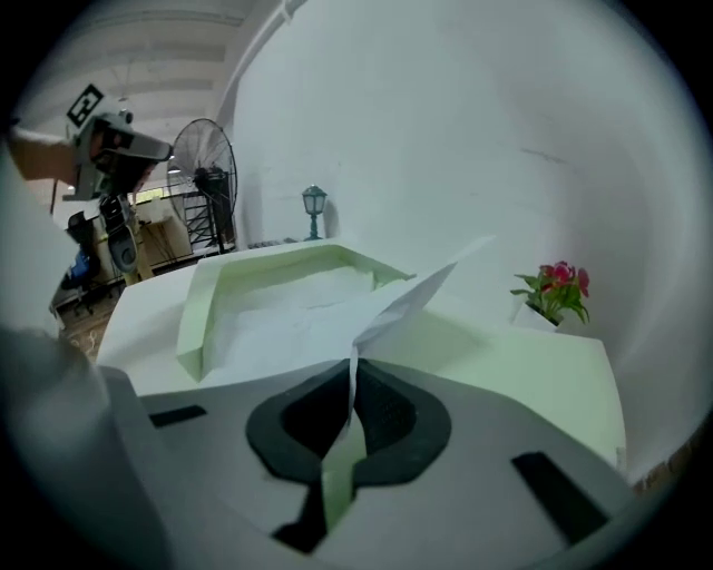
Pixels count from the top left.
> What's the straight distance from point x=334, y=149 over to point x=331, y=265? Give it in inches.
14.4 inches
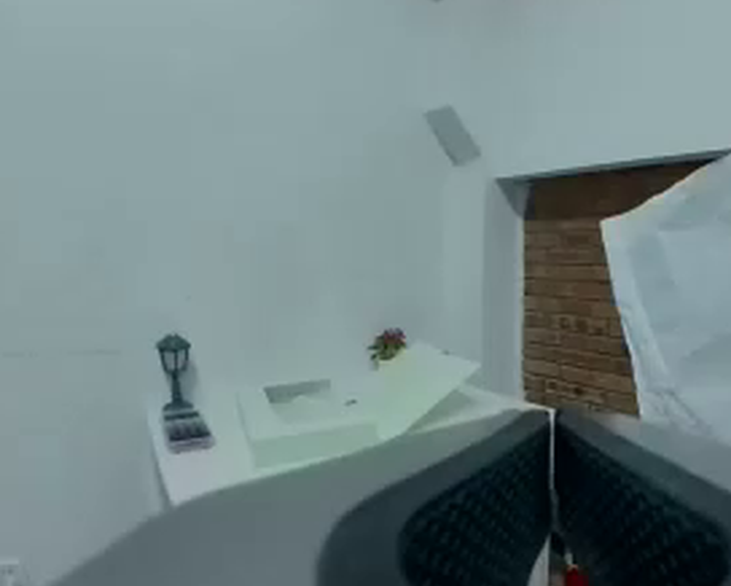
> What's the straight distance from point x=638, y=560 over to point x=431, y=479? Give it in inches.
1.9 inches
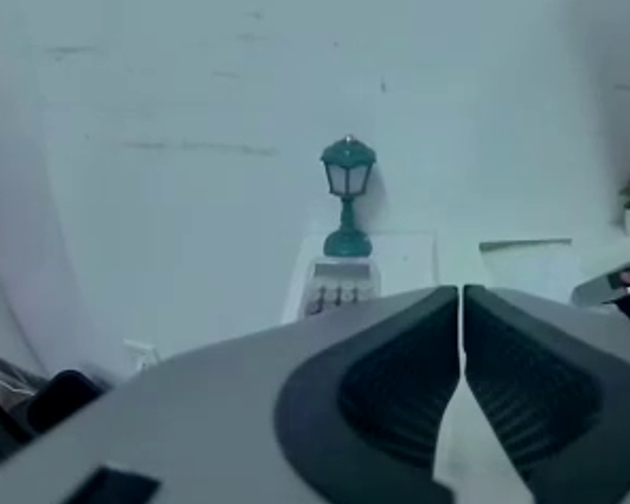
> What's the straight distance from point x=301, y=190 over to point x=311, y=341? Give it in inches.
18.6 inches
